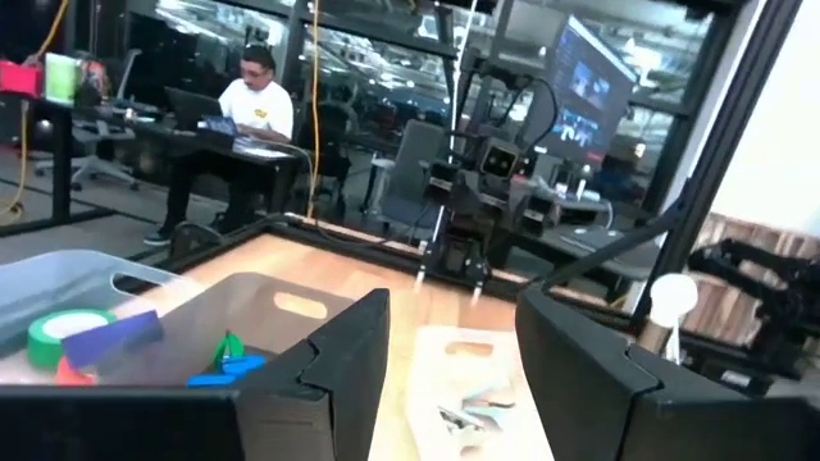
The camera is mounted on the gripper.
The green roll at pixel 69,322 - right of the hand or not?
no

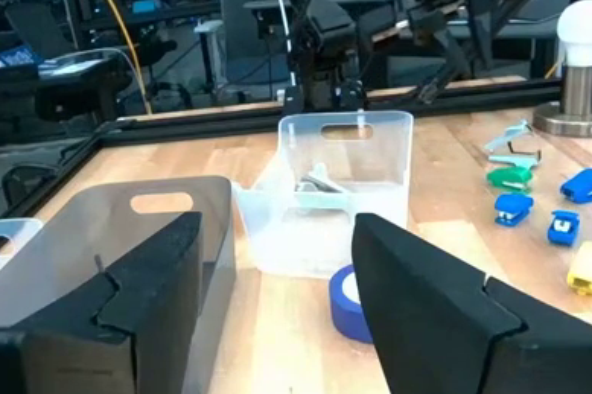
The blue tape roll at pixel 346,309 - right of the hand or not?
yes

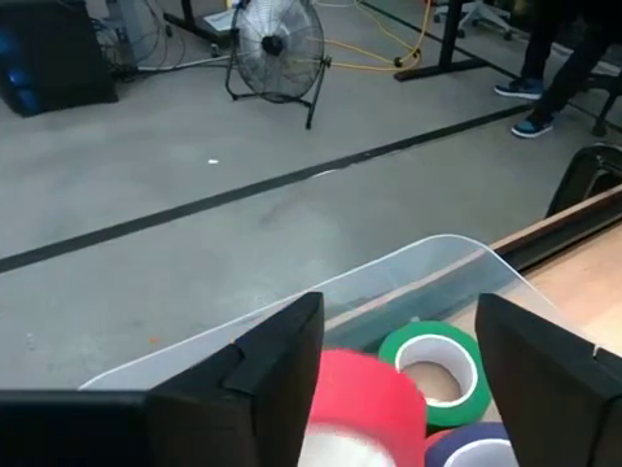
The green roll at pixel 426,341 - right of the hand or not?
yes

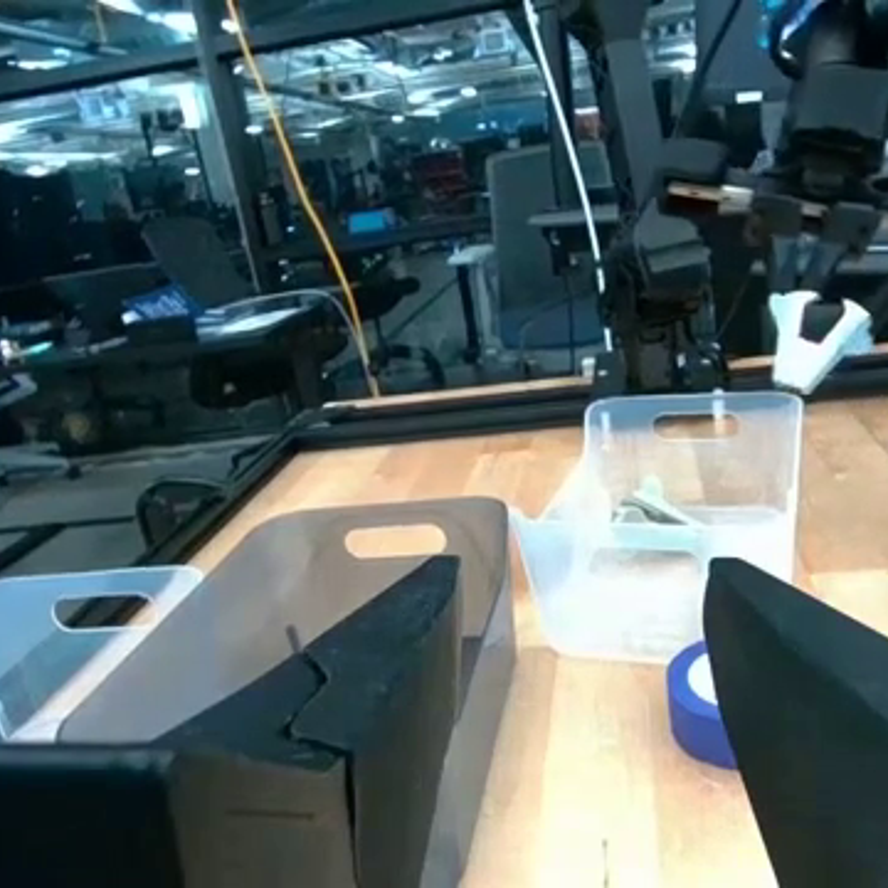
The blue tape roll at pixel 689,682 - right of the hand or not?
yes

